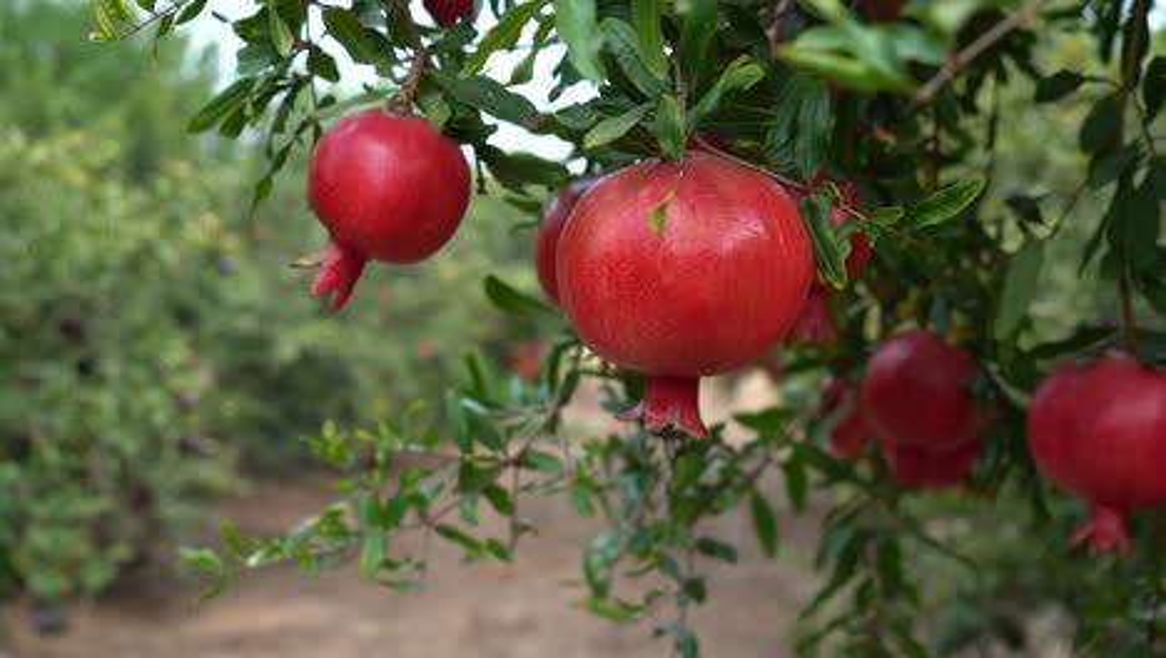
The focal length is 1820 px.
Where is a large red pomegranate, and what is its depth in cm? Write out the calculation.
Location: (683, 275)
Edges: (624, 417), (751, 170)
Size in the image = √((751 - 624)² + (417 - 170)²) = 278 px
Actual size ≈ 10.5 cm
Distance = focal length · actual size / size in the image = 1820 · 10.5 / 278 = 68.7 cm
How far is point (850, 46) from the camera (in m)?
0.544
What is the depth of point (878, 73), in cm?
54.1
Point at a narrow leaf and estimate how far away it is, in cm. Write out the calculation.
Location: (1020, 287)
Edges: (1000, 337), (1037, 240)
Size in the image = √((1037 - 1000)² + (337 - 240)²) = 104 px
Actual size ≈ 4.4 cm
Distance = focal length · actual size / size in the image = 1820 · 4.4 / 104 = 77.0 cm
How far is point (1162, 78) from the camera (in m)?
0.950
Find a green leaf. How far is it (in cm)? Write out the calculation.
Location: (489, 98)
Edges: (432, 73), (536, 118)
Size in the image = √((536 - 432)² + (118 - 73)²) = 113 px
Actual size ≈ 5.0 cm
Distance = focal length · actual size / size in the image = 1820 · 5.0 / 113 = 80.5 cm
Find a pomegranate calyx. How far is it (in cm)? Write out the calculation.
Location: (671, 405)
Edges: (619, 414), (698, 407)
Size in the image = √((698 - 619)² + (414 - 407)²) = 79 px
Actual size ≈ 3.3 cm
Distance = focal length · actual size / size in the image = 1820 · 3.3 / 79 = 76.0 cm
